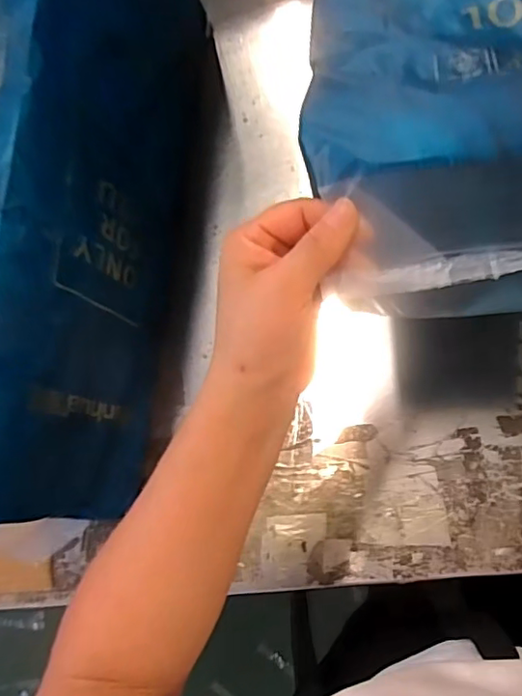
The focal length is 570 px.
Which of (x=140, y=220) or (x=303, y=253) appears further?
(x=140, y=220)

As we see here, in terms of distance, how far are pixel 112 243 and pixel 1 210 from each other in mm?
112

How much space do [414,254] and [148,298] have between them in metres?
0.36

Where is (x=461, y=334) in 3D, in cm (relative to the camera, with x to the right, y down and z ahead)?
(20.3, -0.8, 55.1)

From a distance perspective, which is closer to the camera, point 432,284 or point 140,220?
point 432,284

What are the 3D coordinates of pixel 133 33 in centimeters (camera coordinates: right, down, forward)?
(-9.5, -25.0, 56.0)

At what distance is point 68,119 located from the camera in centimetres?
50.0

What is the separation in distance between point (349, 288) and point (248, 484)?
123mm

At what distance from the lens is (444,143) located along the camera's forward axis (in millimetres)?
281

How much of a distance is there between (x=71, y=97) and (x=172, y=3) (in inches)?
7.88

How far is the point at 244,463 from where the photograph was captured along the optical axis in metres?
0.32

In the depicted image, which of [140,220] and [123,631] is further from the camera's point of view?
[140,220]

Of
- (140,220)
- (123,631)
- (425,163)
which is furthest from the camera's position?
(140,220)

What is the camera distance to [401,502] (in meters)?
0.53

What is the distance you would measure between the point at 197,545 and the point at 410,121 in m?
0.25

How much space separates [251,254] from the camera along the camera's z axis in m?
0.31

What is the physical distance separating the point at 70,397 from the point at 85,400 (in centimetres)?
1.7

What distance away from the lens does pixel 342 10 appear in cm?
39.5

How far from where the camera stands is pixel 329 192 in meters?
0.30

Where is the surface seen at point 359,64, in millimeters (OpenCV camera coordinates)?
(60, -150, 343)

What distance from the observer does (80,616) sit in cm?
31.8

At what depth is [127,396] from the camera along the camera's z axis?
1.895 feet

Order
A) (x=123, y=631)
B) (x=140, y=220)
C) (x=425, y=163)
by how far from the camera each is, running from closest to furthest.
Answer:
1. (x=425, y=163)
2. (x=123, y=631)
3. (x=140, y=220)
